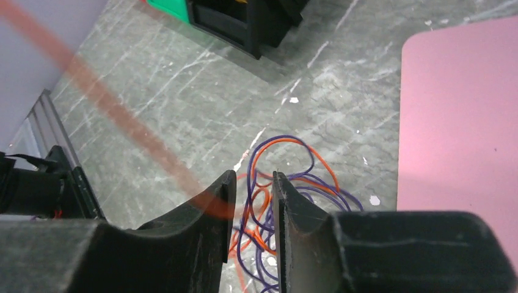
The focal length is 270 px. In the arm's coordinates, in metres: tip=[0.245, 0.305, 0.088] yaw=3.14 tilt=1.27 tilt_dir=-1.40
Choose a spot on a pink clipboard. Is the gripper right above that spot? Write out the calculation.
Pink clipboard: pixel (459, 66)
Going straight down, the gripper lands at: (305, 198)
Gap right in the image: about 0.122 m
Gap up in the image: about 0.081 m
Image right, in the arm's axes = (cos(yaw), sin(yaw)) = (cos(3.14), sin(3.14)) = (-1.000, 0.002)
Image up, in the arm's axes = (-sin(yaw), cos(yaw)) = (-0.002, -1.000)
Move = gap right * image right + gap up * image up = 0.122 * (-1.000, 0.002) + 0.081 * (-0.002, -1.000) = (-0.122, -0.081) m
Goal = tip + move = (0.245, 0.305) + (-0.122, -0.081) = (0.123, 0.224) m
Length of the move = sqrt((-0.122)^2 + (-0.081)^2) = 0.146 m
Lined up (within 0.02 m)? 0.146 >= 0.02, so no
